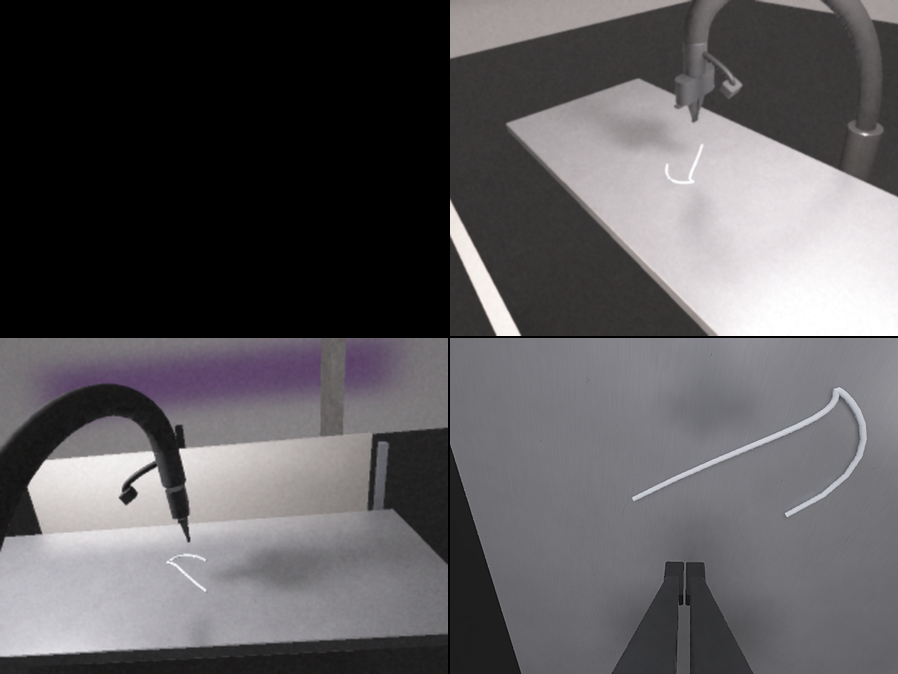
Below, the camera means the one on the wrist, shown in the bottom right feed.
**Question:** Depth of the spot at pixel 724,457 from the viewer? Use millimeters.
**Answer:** 220 millimeters

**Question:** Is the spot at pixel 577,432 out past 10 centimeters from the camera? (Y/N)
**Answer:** Y

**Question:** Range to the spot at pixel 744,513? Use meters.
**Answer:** 0.25 meters

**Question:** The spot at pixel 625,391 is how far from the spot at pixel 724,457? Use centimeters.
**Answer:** 9 centimeters

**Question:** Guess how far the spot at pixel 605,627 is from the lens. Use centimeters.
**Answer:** 36 centimeters

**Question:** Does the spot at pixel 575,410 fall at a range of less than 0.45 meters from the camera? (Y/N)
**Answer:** Y

